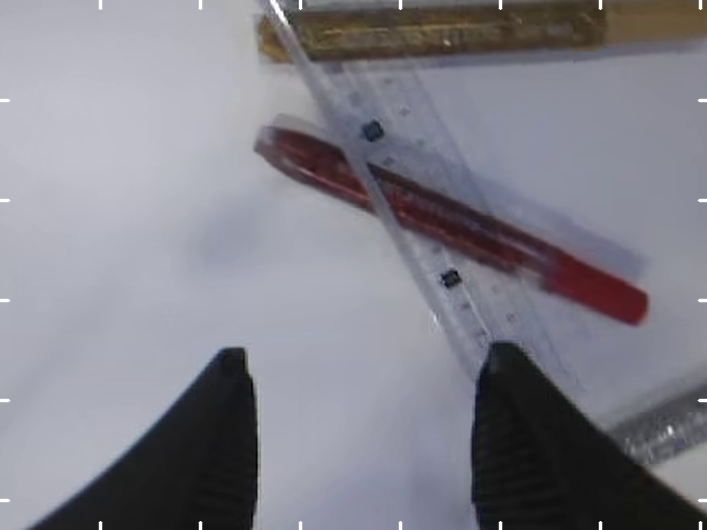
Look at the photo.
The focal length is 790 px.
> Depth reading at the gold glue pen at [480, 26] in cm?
22.1 cm
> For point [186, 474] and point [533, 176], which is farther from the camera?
point [533, 176]
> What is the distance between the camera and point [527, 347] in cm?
26.2 cm
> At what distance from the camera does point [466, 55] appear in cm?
23.4 cm
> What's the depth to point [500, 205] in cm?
24.8 cm
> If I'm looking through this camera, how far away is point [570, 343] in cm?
26.3 cm
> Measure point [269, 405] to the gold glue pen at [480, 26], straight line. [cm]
13.7 cm
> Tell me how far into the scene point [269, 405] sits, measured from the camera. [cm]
26.3 cm
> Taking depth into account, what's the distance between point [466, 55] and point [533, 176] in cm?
4.4 cm
